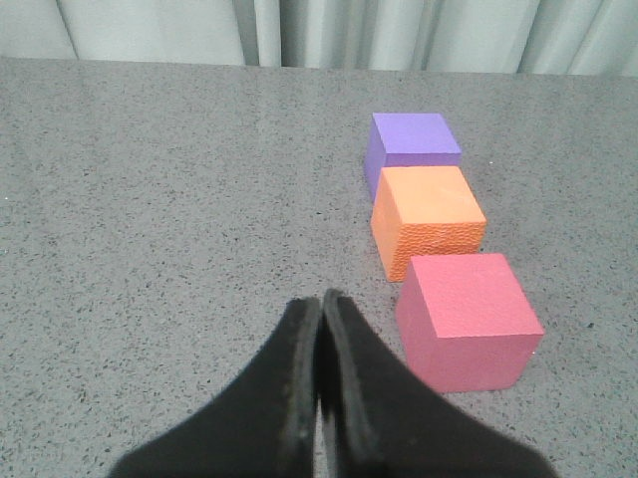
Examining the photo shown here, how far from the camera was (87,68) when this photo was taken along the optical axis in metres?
0.57

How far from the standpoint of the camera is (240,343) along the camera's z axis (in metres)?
0.31

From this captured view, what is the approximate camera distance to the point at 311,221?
399 mm

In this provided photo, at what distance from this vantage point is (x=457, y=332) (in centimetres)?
25.6

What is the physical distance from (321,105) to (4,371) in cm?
38.2

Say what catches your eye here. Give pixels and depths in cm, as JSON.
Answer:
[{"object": "orange cube", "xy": [429, 218], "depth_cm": 32.1}]

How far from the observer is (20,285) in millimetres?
333

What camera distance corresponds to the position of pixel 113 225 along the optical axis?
381mm

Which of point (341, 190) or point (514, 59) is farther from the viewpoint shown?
point (514, 59)

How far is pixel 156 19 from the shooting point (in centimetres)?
56.0

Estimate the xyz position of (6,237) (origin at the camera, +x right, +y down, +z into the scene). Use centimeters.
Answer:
(-23.2, 1.5, 36.4)

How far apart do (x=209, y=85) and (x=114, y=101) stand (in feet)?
0.34

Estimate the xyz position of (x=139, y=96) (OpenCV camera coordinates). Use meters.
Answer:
(-0.195, -0.130, 0.530)

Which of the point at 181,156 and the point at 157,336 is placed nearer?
the point at 157,336

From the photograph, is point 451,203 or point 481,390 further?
point 451,203

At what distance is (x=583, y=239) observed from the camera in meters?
0.40

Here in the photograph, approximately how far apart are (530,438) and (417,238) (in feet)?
0.43

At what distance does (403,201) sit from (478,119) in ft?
0.84
